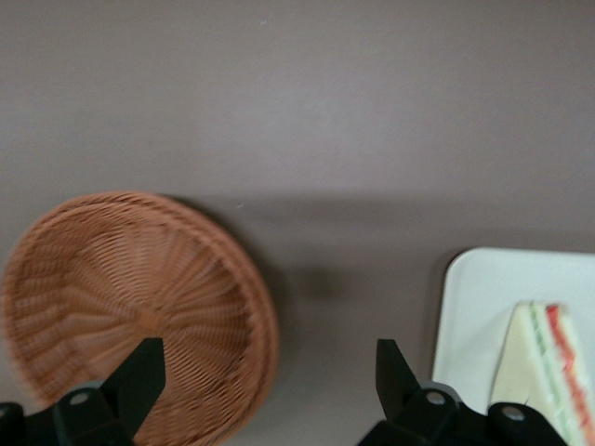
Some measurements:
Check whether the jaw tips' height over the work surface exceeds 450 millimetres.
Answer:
No
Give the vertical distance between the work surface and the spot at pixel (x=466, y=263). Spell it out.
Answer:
Zero millimetres
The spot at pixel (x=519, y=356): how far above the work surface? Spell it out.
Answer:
Twenty-three millimetres
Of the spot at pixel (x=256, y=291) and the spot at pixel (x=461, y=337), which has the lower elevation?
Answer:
The spot at pixel (x=461, y=337)
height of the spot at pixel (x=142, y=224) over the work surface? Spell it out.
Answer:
Eighteen millimetres
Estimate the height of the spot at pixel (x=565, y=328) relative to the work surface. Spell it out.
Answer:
Twenty-two millimetres
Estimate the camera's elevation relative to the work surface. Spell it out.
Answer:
Three hundred seventy-nine millimetres
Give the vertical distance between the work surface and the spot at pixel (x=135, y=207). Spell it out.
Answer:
Fifty-seven millimetres
